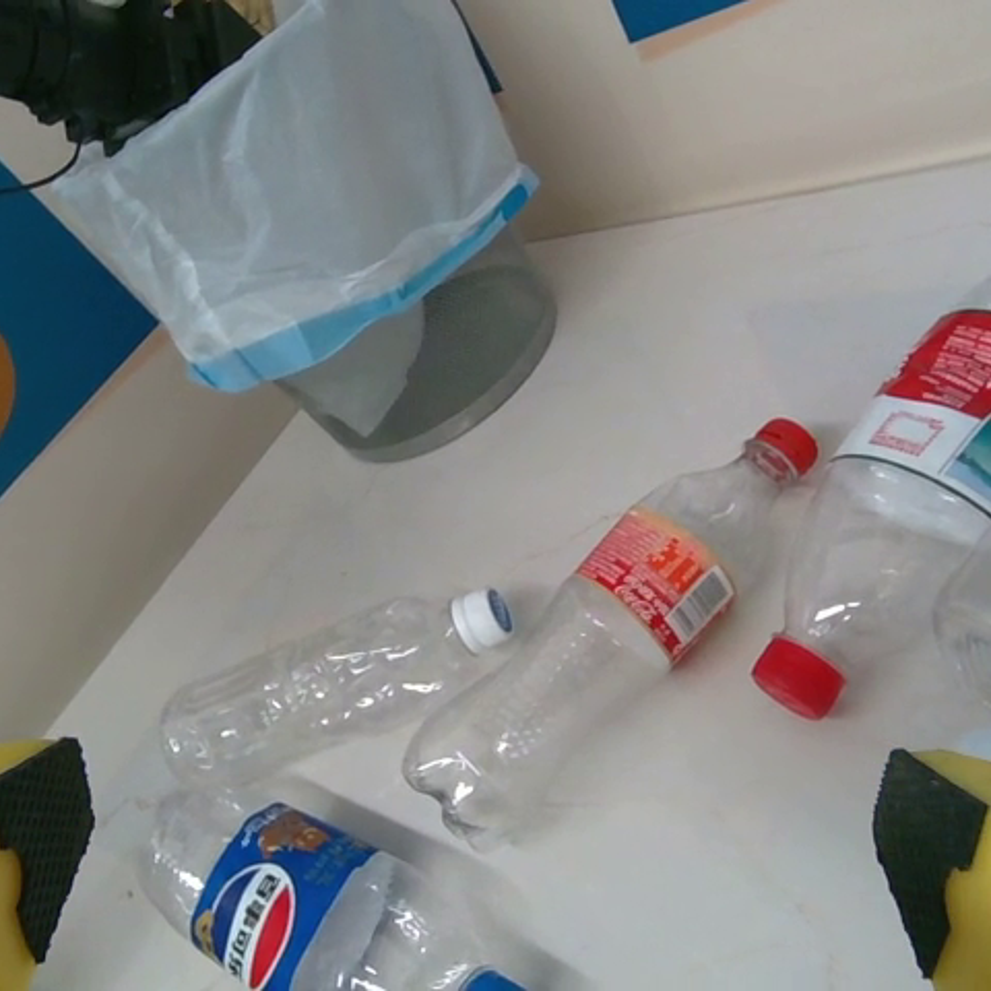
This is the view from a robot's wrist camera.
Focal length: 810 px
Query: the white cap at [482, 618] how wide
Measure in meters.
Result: 0.029 meters
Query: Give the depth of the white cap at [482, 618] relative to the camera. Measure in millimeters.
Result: 408 millimeters
